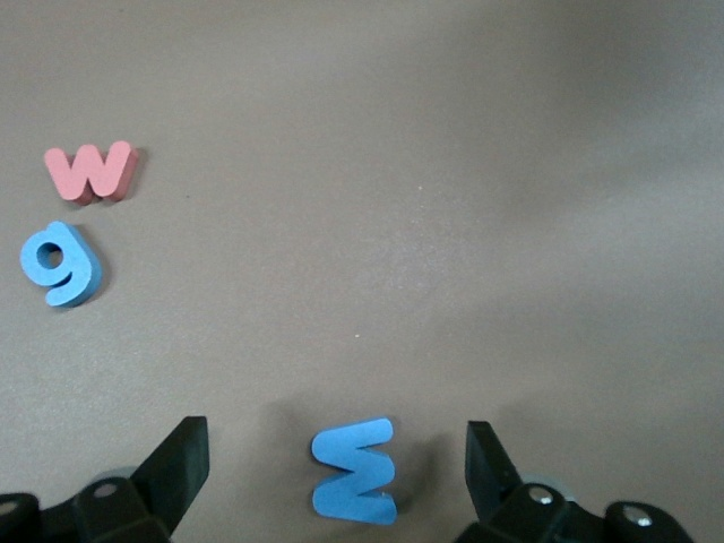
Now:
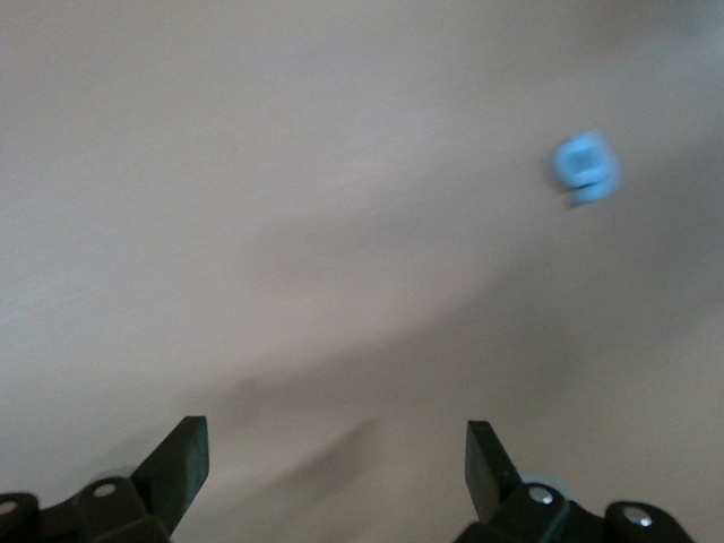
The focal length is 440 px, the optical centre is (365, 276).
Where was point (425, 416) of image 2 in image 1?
out of view
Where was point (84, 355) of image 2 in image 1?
out of view
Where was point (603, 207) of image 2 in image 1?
[106, 308]
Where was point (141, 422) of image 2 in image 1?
out of view
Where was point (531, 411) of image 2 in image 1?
out of view
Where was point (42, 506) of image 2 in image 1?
on the gripper
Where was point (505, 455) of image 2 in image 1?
on the gripper
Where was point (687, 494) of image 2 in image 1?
out of view
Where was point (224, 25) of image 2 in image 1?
out of view
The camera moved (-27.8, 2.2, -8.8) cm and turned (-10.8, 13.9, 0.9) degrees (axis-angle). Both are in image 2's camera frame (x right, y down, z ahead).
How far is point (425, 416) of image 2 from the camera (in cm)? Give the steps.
In image 1: out of view, so can't triangulate
Estimated depth ≈ 21.1 cm
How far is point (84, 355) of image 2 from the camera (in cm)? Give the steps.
In image 1: out of view, so can't triangulate
Estimated depth ≈ 17.2 cm
